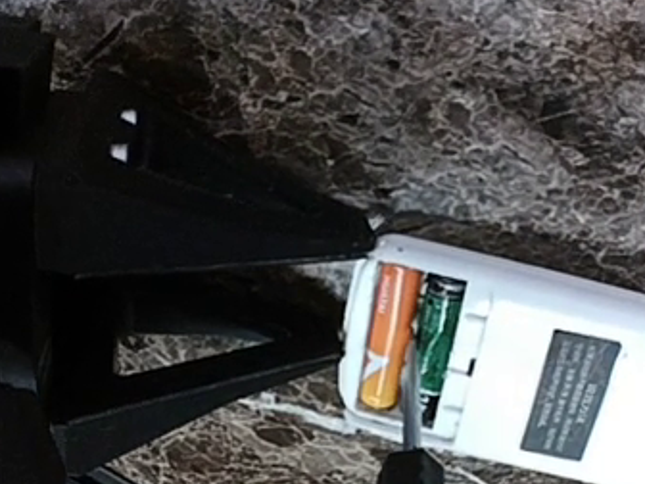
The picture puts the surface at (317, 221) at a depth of 5.7 inches.
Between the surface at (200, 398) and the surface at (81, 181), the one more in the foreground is the surface at (81, 181).
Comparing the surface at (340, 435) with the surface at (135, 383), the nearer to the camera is the surface at (135, 383).
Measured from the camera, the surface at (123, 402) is 5.5 inches away.
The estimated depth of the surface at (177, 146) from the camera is 6.1 inches.
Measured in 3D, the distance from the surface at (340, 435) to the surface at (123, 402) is 3.1 inches.
